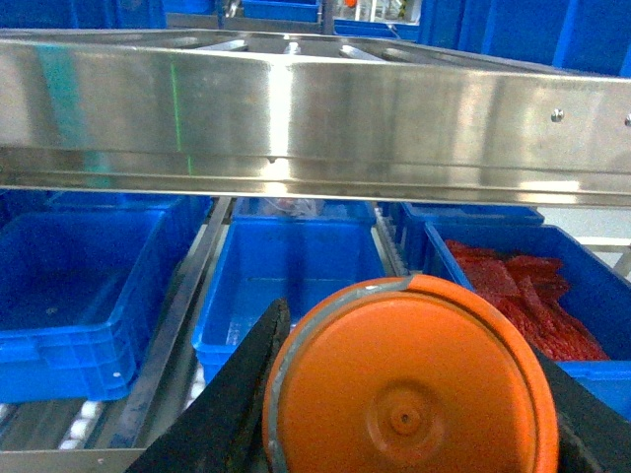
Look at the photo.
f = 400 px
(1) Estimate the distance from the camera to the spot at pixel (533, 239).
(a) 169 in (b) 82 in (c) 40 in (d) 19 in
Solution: (c) 40 in
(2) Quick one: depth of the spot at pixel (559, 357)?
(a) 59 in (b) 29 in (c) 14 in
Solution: (b) 29 in
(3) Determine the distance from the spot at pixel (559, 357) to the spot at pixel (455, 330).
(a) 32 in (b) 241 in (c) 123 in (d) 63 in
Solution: (a) 32 in
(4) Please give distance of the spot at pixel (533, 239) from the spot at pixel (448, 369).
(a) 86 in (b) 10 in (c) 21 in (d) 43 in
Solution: (d) 43 in
